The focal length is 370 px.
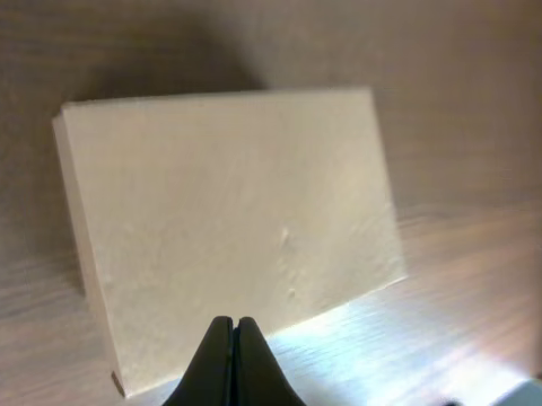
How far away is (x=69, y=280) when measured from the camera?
0.256 m

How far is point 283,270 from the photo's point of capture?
0.222 m

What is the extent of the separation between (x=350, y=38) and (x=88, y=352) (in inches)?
14.82

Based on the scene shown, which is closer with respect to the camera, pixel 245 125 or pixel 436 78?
pixel 245 125

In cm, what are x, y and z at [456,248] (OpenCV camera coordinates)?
(26.8, 6.6, 55.1)

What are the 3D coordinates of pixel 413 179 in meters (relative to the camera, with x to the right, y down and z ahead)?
(0.177, -0.029, 0.471)

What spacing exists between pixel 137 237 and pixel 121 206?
0.68 inches

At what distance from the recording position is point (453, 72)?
490mm

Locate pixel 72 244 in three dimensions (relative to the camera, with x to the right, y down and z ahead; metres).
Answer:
(-0.144, 0.030, 0.254)

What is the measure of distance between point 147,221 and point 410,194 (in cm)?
37.4

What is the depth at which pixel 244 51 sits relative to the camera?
314 millimetres

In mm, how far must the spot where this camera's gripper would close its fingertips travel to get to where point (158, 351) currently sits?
100

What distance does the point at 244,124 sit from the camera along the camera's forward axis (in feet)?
0.680

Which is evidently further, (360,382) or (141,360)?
(360,382)

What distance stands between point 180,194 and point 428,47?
39.8 cm

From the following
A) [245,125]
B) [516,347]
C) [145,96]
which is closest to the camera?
[245,125]

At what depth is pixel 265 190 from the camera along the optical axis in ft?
0.721

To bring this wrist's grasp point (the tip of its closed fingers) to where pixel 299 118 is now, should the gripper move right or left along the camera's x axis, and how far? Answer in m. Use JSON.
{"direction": "right", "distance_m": 0.026}

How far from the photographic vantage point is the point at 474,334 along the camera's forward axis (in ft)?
2.025

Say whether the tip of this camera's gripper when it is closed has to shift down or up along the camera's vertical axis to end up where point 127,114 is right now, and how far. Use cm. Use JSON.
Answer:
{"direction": "up", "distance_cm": 7.7}

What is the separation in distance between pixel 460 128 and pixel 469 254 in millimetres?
193

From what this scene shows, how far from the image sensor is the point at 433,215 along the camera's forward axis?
50.5 cm

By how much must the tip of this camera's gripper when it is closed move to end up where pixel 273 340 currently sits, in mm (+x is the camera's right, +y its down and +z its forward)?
(11, 107, 281)

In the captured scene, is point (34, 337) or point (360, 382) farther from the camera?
point (360, 382)

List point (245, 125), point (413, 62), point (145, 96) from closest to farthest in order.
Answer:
point (245, 125), point (145, 96), point (413, 62)

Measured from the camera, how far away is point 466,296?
0.586 metres
